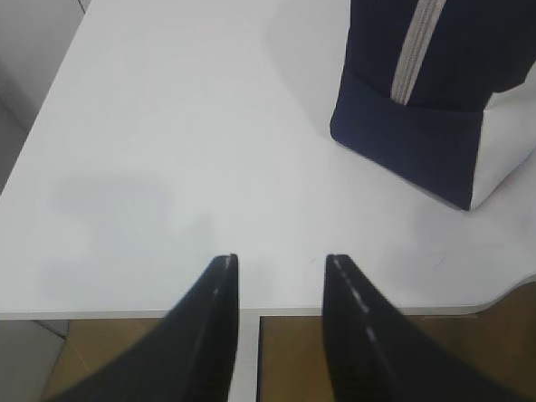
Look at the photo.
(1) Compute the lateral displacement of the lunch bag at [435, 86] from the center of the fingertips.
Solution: Right: 0.090 meters.
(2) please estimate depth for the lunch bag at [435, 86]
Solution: 0.256 meters.
